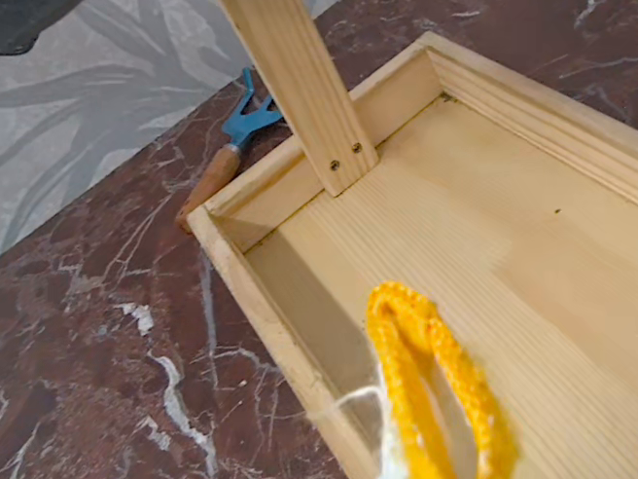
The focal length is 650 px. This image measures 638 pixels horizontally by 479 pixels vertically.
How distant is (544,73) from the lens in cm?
50.8

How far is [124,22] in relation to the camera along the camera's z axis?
727 millimetres

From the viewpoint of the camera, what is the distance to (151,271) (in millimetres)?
584

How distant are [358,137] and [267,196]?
8.0cm

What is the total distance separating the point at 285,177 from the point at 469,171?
0.460 feet

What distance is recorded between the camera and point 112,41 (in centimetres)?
73.0

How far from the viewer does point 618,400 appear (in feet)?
1.049

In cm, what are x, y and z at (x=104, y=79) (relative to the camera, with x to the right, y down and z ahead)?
(-21.6, -16.0, 74.3)

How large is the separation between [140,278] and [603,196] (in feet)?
1.229

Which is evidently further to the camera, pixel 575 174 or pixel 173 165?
pixel 173 165

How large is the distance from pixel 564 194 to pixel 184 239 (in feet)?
1.063

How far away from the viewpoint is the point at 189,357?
49.8cm

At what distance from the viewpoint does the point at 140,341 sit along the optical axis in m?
0.535

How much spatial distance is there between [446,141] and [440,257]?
0.109m

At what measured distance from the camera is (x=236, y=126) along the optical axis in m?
0.651

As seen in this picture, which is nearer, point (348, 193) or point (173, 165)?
point (348, 193)

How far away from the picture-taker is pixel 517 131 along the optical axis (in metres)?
0.468

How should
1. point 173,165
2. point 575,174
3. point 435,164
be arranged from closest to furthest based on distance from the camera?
point 575,174 → point 435,164 → point 173,165

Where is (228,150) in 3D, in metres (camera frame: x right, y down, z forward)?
(-0.075, -0.076, 0.612)

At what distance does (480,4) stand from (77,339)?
0.445 meters

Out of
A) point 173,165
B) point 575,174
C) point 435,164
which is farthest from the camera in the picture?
point 173,165

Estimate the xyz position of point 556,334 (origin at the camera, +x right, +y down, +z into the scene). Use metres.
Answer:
(0.135, 0.050, 0.359)

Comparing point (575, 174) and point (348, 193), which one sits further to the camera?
point (348, 193)
